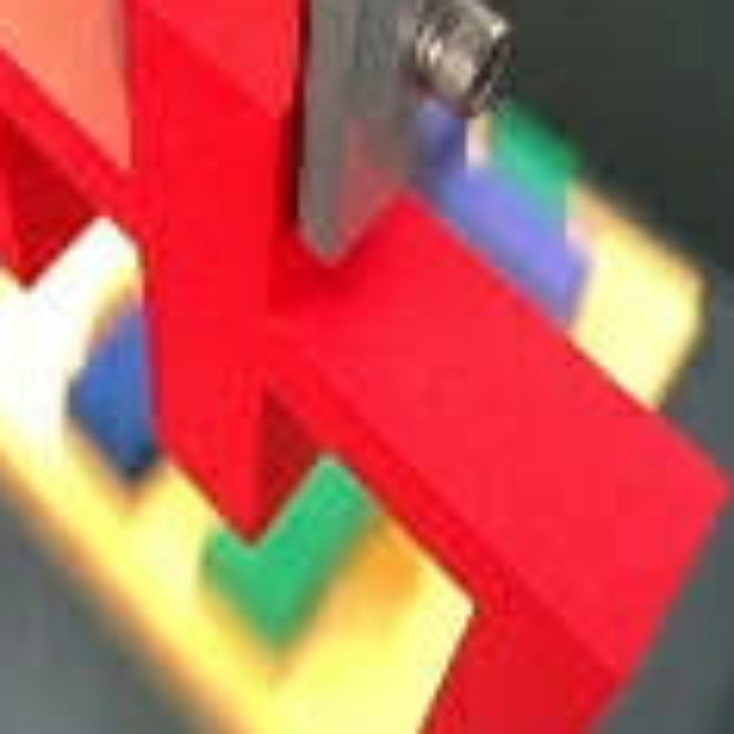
So is point (189,115) further from the camera than 3 inches, would you say?
A: Yes
B: No
Answer:
A
So is point (295,525) further from the camera than 20 inches, would you say?
A: No
B: Yes
Answer:
A
So is the yellow board at (650,314) further from the camera than 40 inches, would you say?
A: Yes
B: No
Answer:
B
So is point (525,195) further from the camera than 8 inches, would you say?
A: Yes
B: No
Answer:
A
So is point (544,575) further from the camera than 8 inches, would you say?
A: Yes
B: No
Answer:
B
So is point (699,133) further from the camera than 26 inches, would you say?
A: Yes
B: No
Answer:
B
